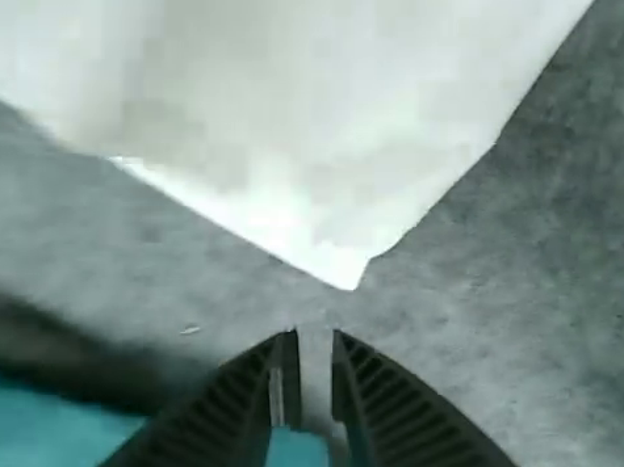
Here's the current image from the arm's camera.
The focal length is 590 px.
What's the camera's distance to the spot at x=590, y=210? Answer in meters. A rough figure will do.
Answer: 0.17 meters, roughly.
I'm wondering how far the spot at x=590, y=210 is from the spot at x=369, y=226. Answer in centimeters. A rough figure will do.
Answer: ~6 centimeters
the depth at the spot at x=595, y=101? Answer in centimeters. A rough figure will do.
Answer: The spot at x=595, y=101 sits about 16 centimeters away.
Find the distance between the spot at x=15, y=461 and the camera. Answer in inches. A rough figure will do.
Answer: 6 inches.
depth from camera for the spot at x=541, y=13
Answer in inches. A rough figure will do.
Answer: It's about 6 inches away.
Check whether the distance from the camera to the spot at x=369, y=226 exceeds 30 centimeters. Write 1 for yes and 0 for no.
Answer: 0
